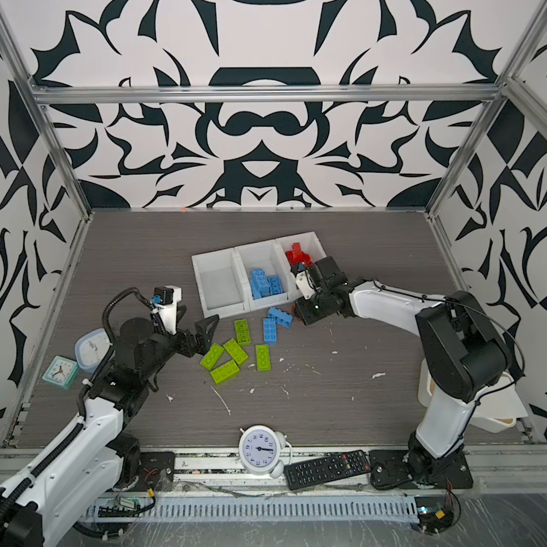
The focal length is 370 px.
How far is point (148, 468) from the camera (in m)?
0.750
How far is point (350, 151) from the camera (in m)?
1.128
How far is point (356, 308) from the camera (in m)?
0.695
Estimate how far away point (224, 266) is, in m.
1.061
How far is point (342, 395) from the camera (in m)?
0.857
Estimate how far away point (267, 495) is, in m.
0.728
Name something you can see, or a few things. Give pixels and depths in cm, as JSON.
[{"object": "green brick", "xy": [224, 373], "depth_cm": 87.3}, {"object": "white analog clock", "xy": [260, 446], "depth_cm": 76.3}, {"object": "small green square clock", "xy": [62, 371], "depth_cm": 87.1}, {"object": "white cable duct", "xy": [282, 506], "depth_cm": 71.9}, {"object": "black remote control", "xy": [301, 474], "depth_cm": 73.5}]
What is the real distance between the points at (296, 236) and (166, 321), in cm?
48.4
